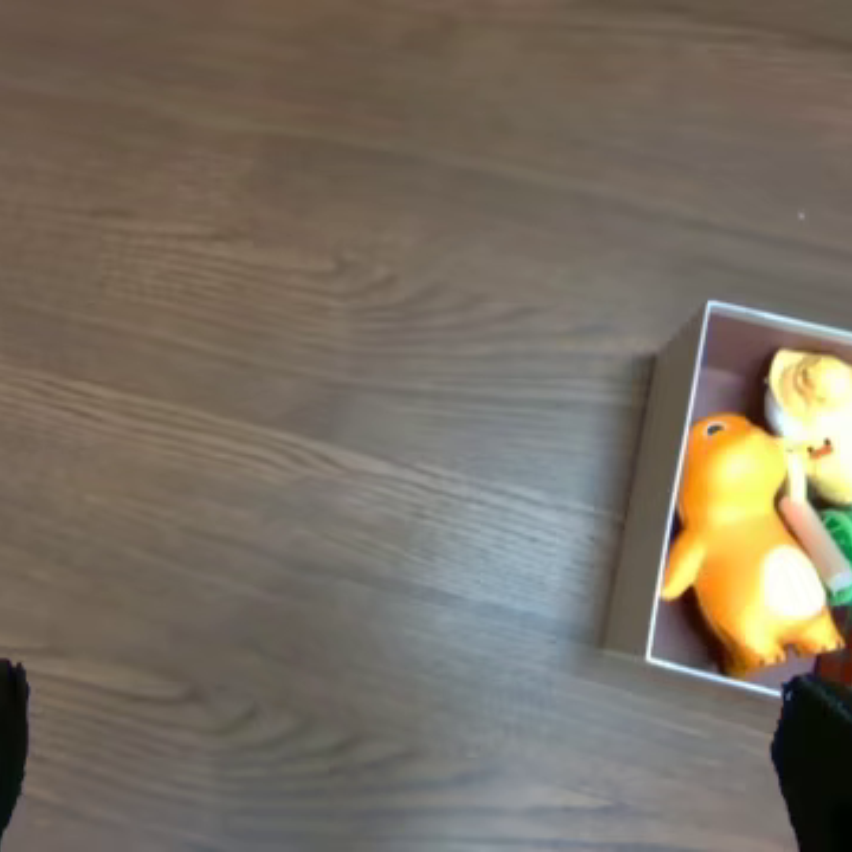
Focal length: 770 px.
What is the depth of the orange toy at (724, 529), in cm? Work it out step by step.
True size ≈ 13.0 cm
Edges: (693, 427), (766, 664)
Size in the image = √((766 - 693)² + (664 - 427)²) = 248 px
Distance from the camera = focal length · true size / size in the image = 770 · 13.0 / 248 = 40.4 cm
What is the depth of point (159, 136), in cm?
53.8
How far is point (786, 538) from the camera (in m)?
0.410
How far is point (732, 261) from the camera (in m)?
0.514
